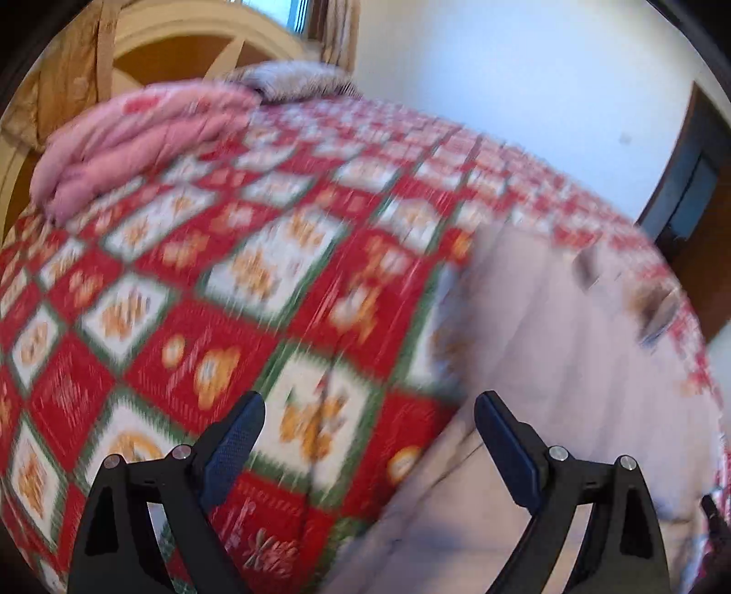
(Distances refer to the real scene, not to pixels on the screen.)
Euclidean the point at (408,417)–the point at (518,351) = 86 millimeters.
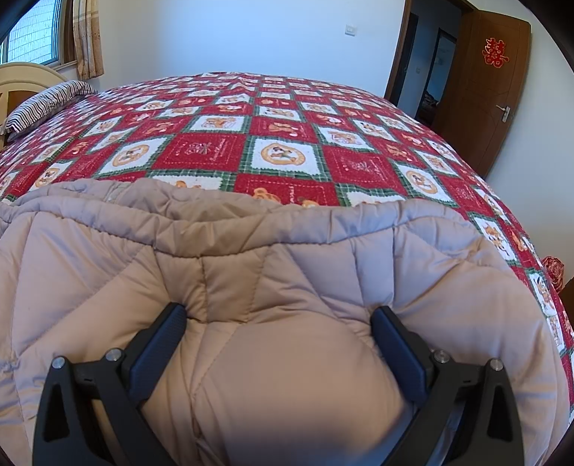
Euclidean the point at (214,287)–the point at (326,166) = 188 millimeters.
